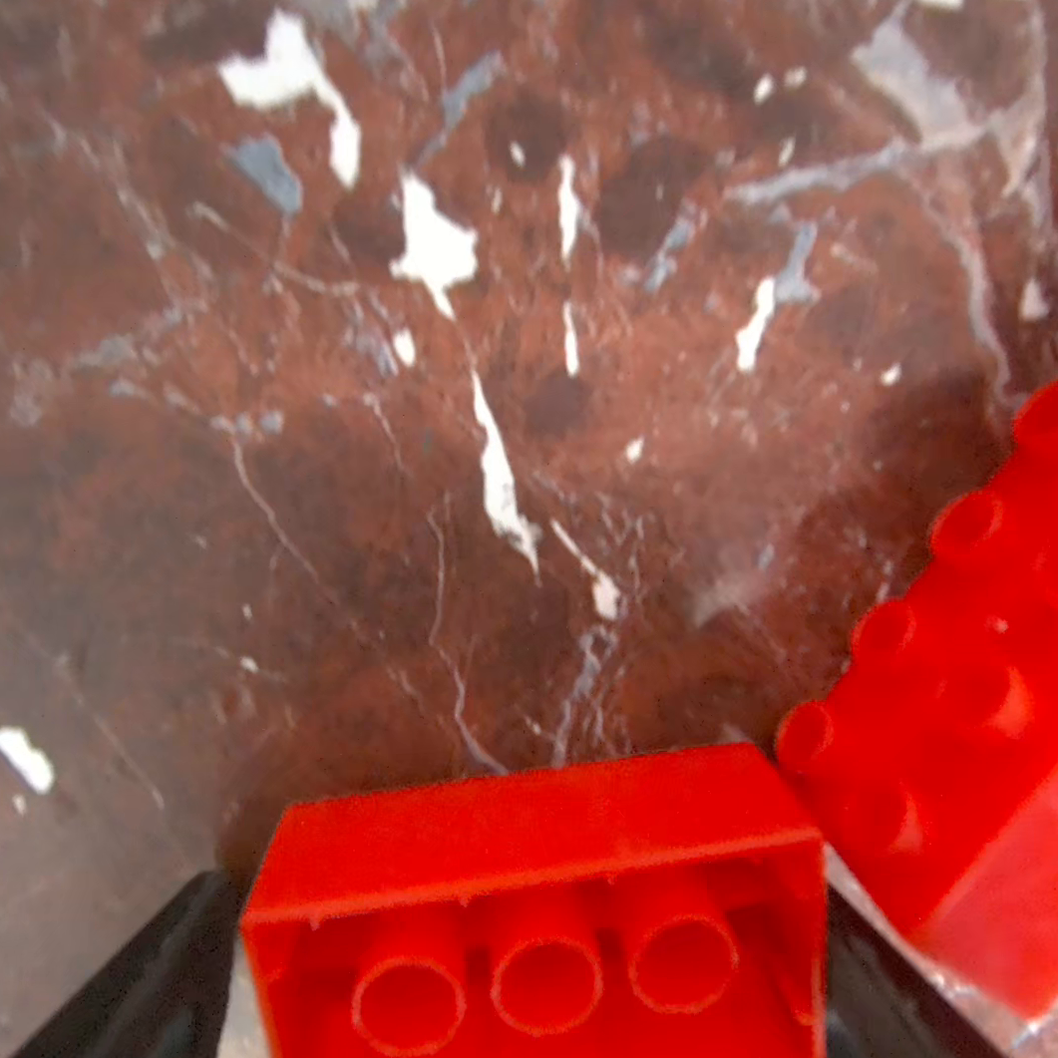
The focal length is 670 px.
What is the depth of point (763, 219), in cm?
8.2
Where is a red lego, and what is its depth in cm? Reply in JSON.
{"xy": [530, 943], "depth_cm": 7.7}
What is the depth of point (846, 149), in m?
0.081
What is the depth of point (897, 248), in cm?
8.4
